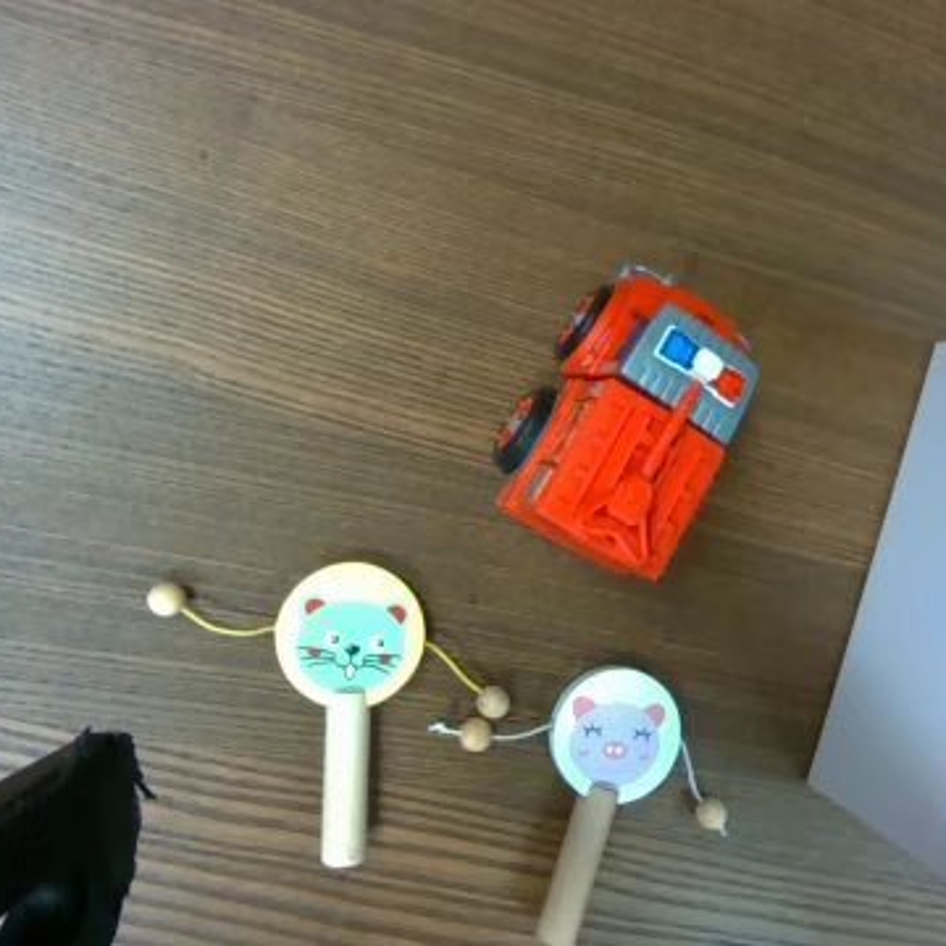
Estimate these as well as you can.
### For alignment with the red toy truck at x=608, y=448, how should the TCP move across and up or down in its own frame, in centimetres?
Shift 1.7 cm to the right and 3.1 cm down.

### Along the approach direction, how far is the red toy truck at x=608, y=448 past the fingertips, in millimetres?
158 mm or so.

